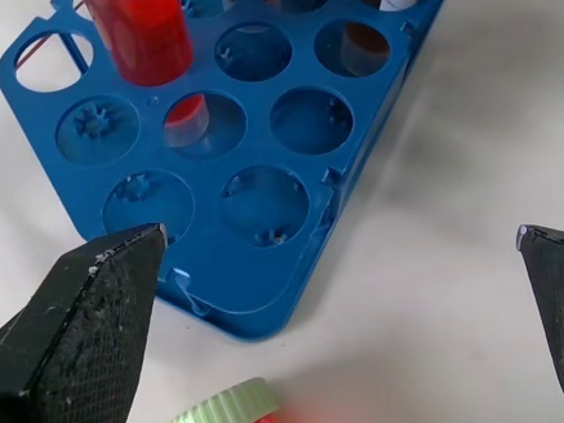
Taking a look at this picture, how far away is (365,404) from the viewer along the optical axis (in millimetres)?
175

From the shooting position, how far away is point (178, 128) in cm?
18.5

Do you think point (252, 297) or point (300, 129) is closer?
point (252, 297)

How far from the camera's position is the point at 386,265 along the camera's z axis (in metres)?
0.194

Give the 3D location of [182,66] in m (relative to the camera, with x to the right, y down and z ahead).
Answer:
(-0.034, -0.049, 0.172)

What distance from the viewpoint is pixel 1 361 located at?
60mm

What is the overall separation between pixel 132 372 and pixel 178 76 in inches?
4.58

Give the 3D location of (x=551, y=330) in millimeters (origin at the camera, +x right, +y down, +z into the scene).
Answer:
(48, 21, 89)

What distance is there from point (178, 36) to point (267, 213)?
6.7 cm

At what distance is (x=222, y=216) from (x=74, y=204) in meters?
0.047

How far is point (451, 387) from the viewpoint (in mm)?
175

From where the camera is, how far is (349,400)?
0.576 ft

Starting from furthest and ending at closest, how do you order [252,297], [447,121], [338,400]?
[447,121] → [338,400] → [252,297]

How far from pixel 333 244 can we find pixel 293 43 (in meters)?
0.077

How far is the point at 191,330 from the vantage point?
0.187 metres

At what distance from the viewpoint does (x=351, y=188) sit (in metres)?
0.204

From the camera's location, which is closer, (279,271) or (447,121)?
(279,271)

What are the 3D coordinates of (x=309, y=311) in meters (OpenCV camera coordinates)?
(0.010, 0.037, 0.188)

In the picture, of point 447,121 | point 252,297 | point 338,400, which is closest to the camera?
point 252,297

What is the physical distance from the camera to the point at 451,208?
0.203 m

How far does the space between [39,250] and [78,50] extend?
0.080 m

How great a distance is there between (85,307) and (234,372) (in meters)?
0.122

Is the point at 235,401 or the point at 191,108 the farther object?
the point at 191,108
